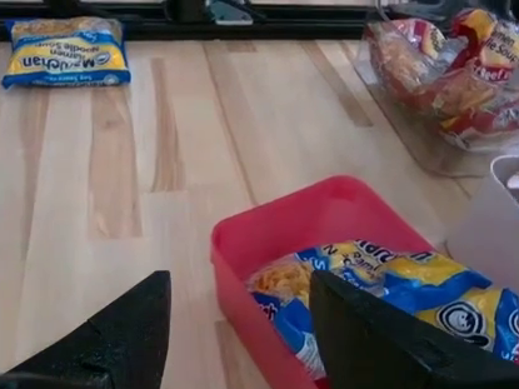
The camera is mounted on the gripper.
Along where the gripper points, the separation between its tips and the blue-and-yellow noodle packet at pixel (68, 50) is 393 mm.
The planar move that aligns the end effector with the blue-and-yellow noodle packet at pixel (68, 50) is 172 mm left and 79 mm up.
